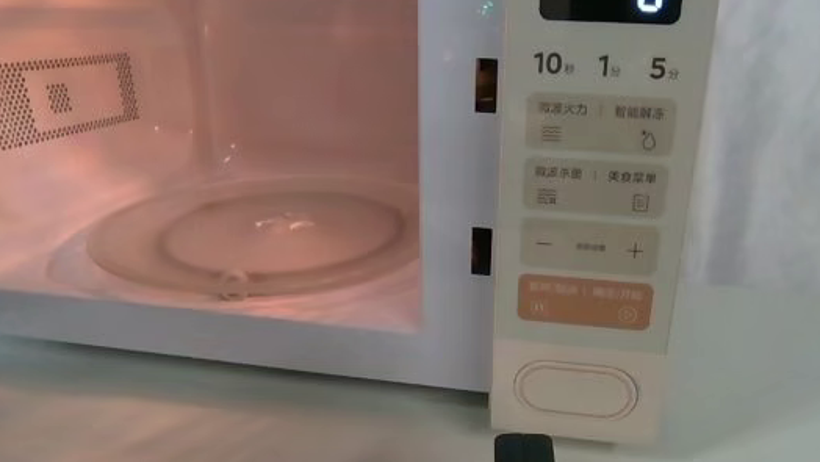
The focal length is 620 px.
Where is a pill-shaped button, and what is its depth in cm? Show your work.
Location: (575, 392)
Edge pixels: (513, 383), (638, 395)
Size in pixels = sqrt((638 - 513)**2 + (395 - 383)**2) = 126 px
Real size ~ 5.8 cm
Distance = focal length * real size / size in pixels = 620 * 5.8 / 126 = 28.5 cm
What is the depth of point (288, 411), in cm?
33.1
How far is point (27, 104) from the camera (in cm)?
39.4
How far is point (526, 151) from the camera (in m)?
0.253
